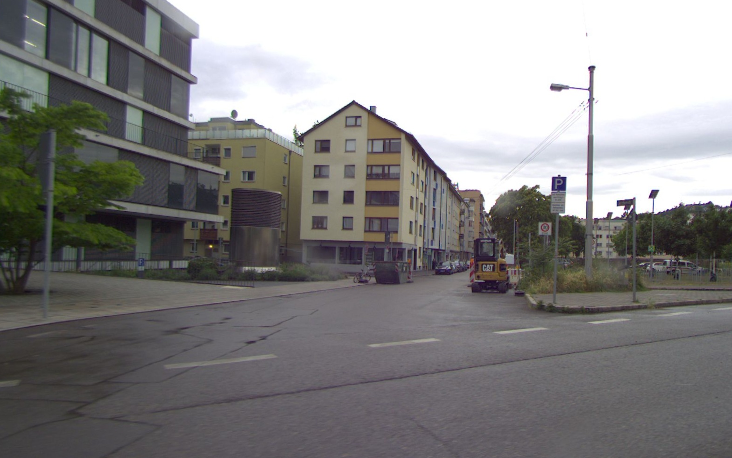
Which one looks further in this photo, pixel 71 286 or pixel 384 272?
pixel 384 272

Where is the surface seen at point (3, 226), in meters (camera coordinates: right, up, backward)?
(-10.42, 0.05, -13.99)

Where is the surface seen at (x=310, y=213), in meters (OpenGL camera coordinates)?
(-6.21, 1.68, -52.24)

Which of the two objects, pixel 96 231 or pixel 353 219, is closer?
pixel 96 231

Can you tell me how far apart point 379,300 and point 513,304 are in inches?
158

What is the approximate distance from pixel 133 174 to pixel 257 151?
41431 millimetres

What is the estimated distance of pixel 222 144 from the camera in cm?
5623

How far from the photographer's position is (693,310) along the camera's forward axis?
11.6 meters

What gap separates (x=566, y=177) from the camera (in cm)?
1345

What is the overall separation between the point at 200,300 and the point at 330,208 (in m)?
38.1

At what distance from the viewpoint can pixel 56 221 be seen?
12.3 metres

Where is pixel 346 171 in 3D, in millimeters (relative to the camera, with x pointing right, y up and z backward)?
(-2136, 6056, -51357)

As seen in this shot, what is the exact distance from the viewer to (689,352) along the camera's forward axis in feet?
21.9

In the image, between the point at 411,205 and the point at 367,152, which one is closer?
the point at 367,152

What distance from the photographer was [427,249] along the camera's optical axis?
6440 cm

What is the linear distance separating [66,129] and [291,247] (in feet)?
157

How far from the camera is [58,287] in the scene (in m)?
14.8

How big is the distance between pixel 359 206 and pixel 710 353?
1753 inches

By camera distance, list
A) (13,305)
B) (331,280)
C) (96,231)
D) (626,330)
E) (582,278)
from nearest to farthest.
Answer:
(626,330) < (13,305) < (96,231) < (582,278) < (331,280)

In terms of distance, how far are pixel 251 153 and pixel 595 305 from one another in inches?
1895

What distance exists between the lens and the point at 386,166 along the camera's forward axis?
50095 millimetres

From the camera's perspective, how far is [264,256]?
31236 millimetres

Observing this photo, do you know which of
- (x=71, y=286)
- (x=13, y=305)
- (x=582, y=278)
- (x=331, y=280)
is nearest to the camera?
(x=13, y=305)
